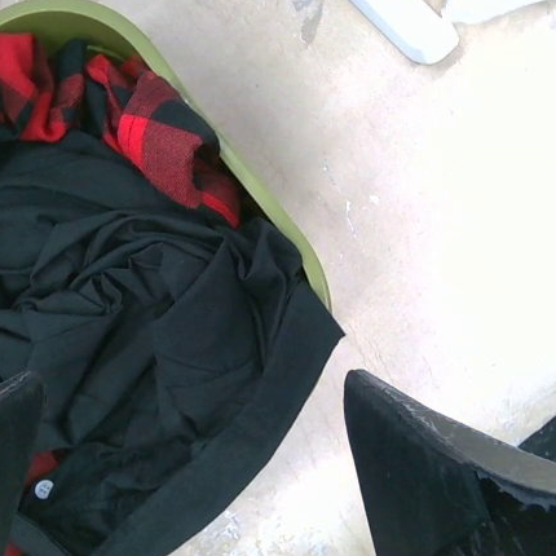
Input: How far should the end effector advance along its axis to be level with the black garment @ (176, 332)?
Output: 7.7cm
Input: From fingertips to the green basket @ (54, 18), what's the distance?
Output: 23.7cm
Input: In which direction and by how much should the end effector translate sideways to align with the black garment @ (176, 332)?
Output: 1.4cm left
